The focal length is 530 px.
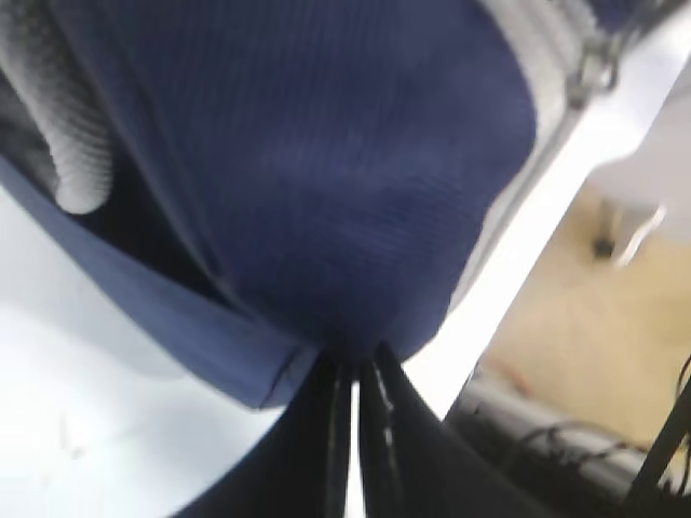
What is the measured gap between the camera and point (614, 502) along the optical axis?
56.6 cm

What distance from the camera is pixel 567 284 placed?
1297 millimetres

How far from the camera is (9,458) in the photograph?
22.8 cm

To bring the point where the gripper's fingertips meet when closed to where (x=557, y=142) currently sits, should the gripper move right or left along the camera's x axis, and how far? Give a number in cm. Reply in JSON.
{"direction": "right", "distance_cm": 14.7}

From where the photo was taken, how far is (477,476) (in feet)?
0.226

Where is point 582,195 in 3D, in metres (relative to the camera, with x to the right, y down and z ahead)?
(0.606, -0.117, 1.369)

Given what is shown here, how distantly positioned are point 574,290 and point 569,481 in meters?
0.765

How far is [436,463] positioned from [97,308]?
0.724 feet

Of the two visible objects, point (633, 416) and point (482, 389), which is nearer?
point (482, 389)

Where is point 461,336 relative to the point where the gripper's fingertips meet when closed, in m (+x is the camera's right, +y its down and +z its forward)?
(0.067, 0.022, 0.201)

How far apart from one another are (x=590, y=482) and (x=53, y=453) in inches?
22.64

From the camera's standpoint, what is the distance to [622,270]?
1364mm

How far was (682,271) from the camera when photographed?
4.702 feet

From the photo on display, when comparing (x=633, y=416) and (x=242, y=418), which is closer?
(x=242, y=418)

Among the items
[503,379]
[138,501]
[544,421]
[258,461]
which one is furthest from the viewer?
[503,379]

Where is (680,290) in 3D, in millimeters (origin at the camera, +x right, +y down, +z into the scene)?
(885, 131, 1417)

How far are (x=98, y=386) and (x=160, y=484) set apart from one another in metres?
0.053

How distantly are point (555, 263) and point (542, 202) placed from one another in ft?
3.312

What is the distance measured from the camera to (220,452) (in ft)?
0.848

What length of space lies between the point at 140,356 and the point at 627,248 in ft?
4.230

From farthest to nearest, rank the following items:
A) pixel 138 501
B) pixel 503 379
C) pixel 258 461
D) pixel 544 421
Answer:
pixel 503 379, pixel 544 421, pixel 138 501, pixel 258 461

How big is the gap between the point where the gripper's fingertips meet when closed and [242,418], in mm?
164

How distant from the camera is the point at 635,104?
1.345 feet

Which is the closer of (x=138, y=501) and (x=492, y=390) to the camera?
(x=138, y=501)

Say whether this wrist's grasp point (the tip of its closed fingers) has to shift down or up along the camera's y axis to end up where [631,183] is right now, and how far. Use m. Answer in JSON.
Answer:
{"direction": "up", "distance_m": 0.169}

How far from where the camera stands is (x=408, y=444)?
0.077m

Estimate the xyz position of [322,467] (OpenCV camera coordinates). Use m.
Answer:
(-0.003, 0.030, 0.072)
